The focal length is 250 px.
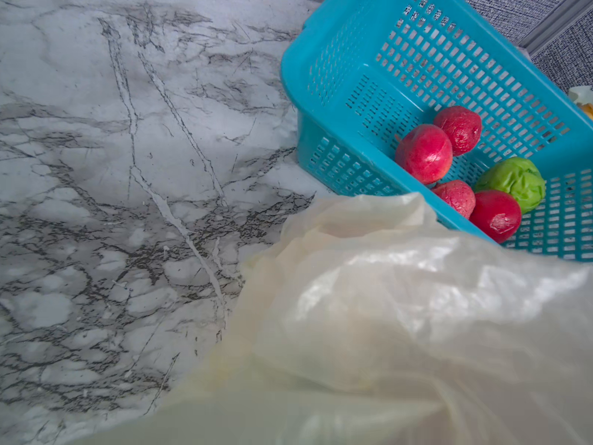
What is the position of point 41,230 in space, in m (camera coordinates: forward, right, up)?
(0.186, -0.181, -0.005)

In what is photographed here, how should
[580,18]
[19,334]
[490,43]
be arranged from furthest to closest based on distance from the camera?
[580,18], [490,43], [19,334]

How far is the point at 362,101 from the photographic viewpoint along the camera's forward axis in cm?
32.7

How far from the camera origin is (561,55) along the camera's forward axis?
0.523m

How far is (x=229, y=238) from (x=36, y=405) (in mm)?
152

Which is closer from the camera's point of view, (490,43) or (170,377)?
(170,377)

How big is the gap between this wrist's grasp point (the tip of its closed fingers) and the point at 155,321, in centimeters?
14.7

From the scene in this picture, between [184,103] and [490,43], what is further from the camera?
[490,43]

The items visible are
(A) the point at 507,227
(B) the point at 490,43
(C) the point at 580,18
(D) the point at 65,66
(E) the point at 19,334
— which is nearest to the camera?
(E) the point at 19,334

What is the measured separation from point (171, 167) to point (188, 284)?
9.8 centimetres

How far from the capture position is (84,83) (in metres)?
0.224

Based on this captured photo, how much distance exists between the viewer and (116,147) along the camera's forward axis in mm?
217

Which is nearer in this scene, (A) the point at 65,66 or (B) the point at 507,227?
(A) the point at 65,66

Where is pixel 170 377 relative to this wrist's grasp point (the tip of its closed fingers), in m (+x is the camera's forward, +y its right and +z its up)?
(0.088, -0.095, -0.053)

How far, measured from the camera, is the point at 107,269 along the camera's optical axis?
0.191 m

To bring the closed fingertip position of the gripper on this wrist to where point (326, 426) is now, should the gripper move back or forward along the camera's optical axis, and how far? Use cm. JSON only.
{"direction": "back", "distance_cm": 3.2}

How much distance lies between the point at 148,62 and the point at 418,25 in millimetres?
313

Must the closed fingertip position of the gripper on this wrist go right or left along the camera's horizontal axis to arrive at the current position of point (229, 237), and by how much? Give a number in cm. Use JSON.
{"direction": "left", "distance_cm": 6.3}

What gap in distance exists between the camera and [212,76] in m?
0.265

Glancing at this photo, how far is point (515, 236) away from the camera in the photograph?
0.311m

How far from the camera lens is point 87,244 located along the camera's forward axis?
19.2cm

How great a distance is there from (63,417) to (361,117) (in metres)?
0.366

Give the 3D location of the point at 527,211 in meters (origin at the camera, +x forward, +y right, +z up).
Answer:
(0.303, 0.293, 0.014)

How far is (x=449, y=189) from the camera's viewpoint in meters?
0.263

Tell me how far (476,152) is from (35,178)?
49.6 centimetres

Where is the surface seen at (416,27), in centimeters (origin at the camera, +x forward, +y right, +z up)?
(30.9, 15.0, 22.8)

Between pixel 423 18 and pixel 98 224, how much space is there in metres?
0.402
